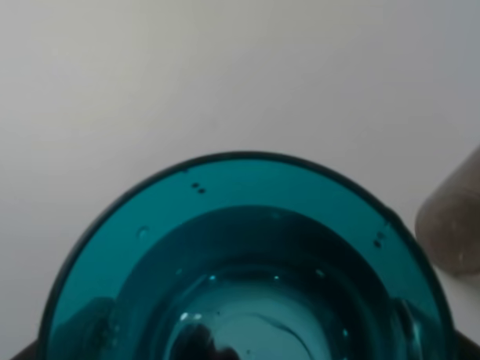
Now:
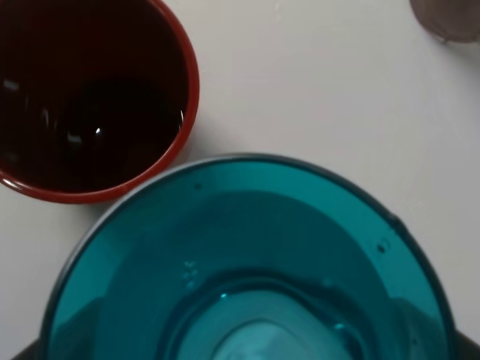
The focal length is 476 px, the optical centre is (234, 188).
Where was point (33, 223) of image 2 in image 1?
out of view
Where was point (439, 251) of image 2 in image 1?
out of view
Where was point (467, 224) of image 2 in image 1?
out of view
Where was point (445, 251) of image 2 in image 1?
out of view
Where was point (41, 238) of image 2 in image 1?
out of view
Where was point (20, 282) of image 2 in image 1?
out of view
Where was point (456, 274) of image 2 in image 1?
out of view
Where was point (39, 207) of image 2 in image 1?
out of view
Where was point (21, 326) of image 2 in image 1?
out of view
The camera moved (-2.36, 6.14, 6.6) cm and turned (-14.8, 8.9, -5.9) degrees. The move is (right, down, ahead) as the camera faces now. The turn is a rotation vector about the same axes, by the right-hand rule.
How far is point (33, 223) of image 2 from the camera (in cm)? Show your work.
In image 1: out of view, so can't triangulate
Depth by eye ≈ 24.2 cm
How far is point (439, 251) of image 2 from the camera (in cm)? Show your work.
In image 1: out of view, so can't triangulate
Depth by eye ≈ 26.8 cm
